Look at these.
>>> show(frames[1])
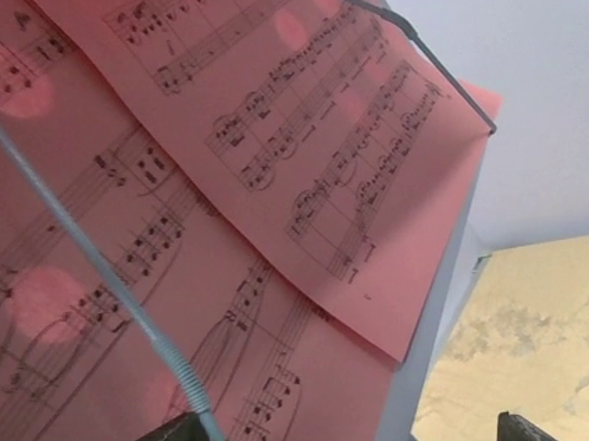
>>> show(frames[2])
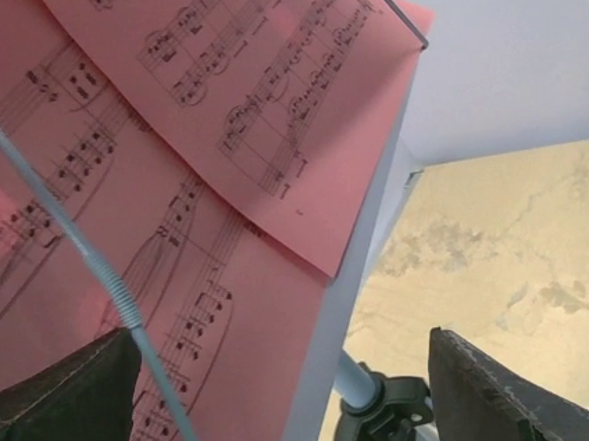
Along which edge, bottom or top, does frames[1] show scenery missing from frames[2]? top
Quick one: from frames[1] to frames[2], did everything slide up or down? up
